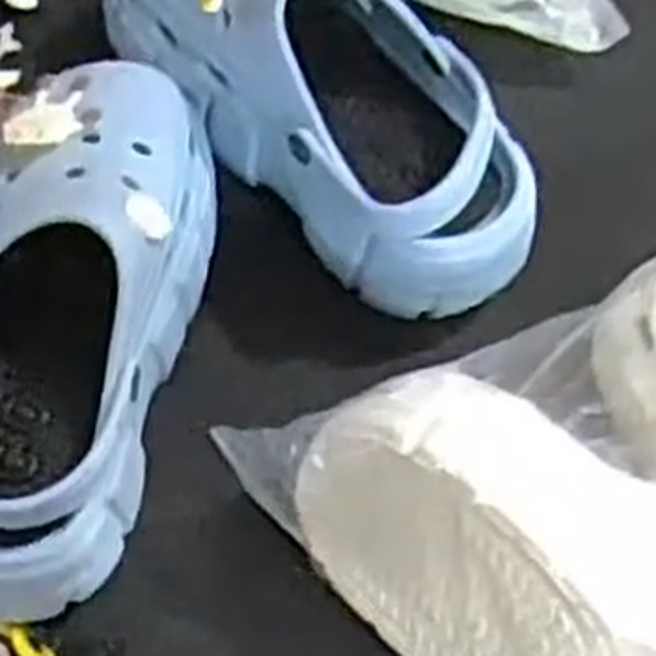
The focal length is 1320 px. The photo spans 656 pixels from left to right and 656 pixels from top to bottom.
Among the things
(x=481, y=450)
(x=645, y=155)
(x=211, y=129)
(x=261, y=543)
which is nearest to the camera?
(x=481, y=450)

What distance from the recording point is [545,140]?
2.491ft

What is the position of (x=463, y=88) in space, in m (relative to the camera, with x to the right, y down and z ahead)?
(0.063, -0.112, 0.631)

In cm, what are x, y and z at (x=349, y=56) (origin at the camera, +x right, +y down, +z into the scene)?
(1.1, -14.3, 70.7)

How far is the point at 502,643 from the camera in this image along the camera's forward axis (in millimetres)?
518

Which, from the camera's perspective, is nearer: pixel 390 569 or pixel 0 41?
pixel 390 569

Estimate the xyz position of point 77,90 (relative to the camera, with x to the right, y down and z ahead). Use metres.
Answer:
(-0.116, -0.110, 0.609)

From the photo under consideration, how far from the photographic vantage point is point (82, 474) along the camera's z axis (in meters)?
0.520

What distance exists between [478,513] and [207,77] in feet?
0.898

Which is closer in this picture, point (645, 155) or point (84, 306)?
point (84, 306)

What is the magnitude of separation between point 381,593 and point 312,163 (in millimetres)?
200

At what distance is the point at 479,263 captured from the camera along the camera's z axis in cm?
62.4

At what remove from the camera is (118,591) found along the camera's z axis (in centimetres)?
56.7

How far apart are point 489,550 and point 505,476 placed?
3.2cm

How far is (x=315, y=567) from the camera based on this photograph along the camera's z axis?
0.569 meters

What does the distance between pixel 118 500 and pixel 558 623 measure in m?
0.186

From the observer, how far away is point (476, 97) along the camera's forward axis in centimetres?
62.1

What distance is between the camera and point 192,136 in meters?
0.627

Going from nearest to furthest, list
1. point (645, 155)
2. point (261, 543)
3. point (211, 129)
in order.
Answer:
point (261, 543), point (211, 129), point (645, 155)

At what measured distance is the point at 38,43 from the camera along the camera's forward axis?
0.728 m

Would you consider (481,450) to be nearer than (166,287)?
Yes

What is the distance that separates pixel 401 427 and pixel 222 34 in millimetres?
227

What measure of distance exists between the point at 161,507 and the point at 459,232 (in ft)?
0.616
